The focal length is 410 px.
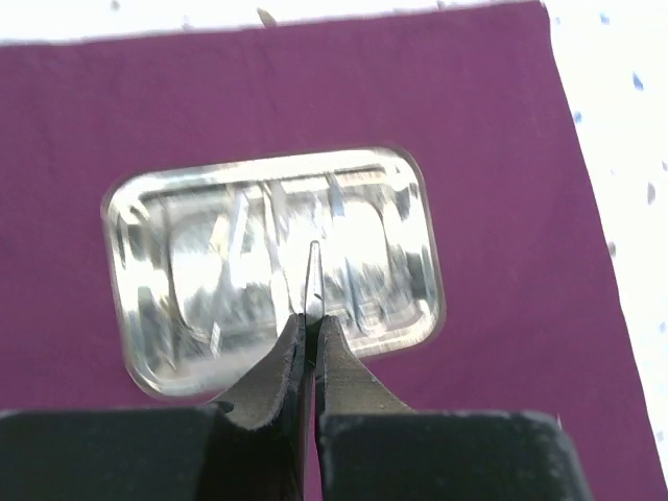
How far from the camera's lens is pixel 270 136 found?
324 millimetres

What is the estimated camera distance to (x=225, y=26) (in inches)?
12.71

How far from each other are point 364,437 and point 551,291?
39.2 centimetres

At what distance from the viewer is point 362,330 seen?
32.8 cm

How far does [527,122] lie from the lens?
0.381 meters

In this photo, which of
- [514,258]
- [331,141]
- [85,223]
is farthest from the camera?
[514,258]

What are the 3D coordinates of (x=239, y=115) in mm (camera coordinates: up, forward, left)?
(109, 319, 80)

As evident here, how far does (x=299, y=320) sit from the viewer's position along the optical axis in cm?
13.7

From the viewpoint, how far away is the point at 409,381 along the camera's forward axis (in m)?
0.335

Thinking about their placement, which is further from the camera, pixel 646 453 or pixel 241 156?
pixel 646 453

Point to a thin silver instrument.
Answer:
(313, 273)

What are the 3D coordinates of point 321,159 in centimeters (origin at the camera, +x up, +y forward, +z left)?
(7.7, 33.2, 1.5)

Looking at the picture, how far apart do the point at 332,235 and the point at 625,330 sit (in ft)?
0.994

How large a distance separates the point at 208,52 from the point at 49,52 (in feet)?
0.362

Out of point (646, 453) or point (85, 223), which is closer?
point (85, 223)

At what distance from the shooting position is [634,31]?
42.0cm

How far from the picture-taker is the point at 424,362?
1.113 ft

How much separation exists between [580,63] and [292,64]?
290 millimetres
